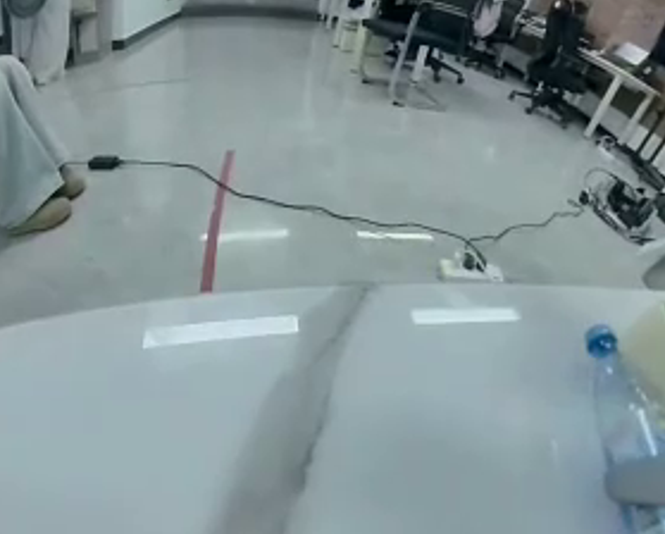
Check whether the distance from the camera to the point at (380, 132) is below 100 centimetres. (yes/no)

no

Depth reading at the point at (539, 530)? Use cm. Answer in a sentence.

The z-distance from the camera to the point at (539, 530) is 16 centimetres.

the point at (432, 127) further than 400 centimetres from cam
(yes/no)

no

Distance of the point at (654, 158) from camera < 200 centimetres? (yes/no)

no

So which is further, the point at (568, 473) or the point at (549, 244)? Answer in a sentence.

Of the point at (568, 473) and the point at (549, 244), the one sitting further away is the point at (549, 244).

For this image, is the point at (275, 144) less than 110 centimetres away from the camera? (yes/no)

no

